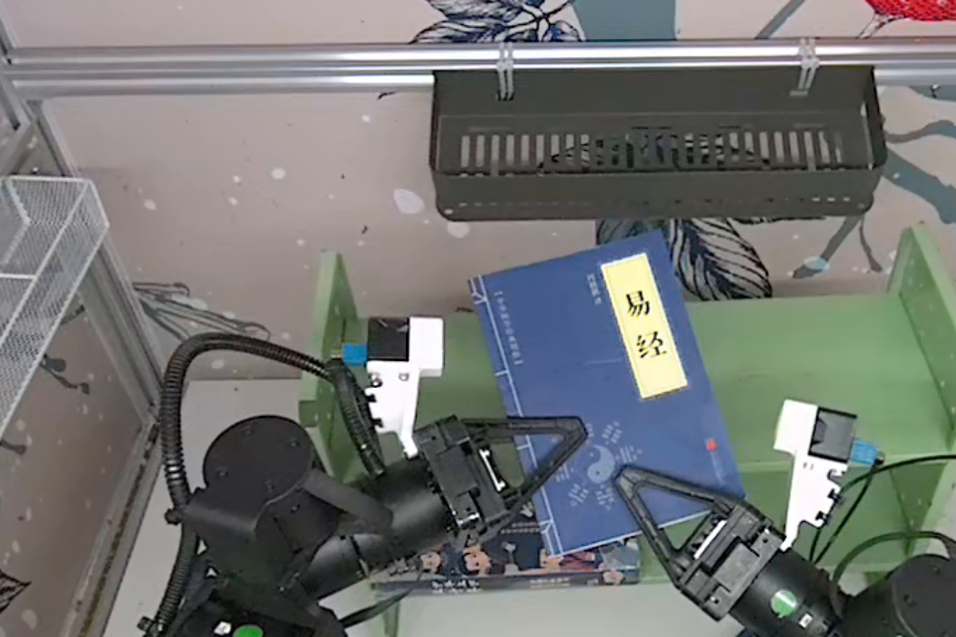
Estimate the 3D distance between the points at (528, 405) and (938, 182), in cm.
65.1
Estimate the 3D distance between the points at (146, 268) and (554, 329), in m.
0.692
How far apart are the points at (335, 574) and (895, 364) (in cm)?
51.9
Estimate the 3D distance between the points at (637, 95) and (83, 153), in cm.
55.9
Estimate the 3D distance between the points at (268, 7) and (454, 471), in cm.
58.5
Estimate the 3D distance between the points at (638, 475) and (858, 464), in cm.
13.4
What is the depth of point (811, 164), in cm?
93.9
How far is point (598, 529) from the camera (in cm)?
63.4
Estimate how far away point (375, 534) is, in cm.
58.3
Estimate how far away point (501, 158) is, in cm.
94.6
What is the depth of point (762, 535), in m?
0.583
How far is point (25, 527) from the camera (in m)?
1.007
